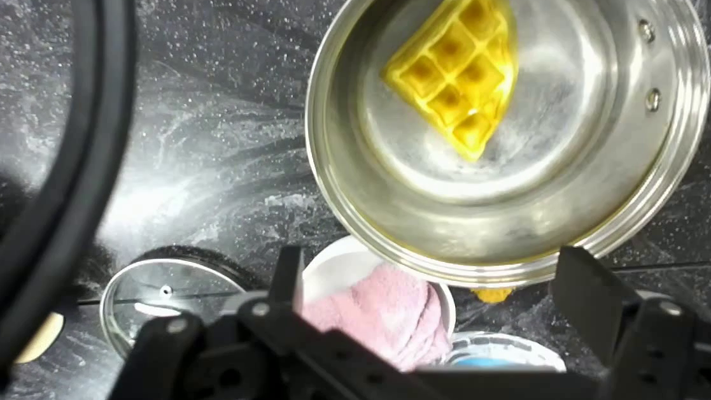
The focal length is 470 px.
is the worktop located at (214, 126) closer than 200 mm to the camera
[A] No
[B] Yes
A
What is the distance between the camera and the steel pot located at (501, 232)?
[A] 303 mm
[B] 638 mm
A
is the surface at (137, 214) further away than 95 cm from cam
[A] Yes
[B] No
B
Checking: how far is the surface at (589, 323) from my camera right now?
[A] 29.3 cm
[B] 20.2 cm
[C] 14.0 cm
C
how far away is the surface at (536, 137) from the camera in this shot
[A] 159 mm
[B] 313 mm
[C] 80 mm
B
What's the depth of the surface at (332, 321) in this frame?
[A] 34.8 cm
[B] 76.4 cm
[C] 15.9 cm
A
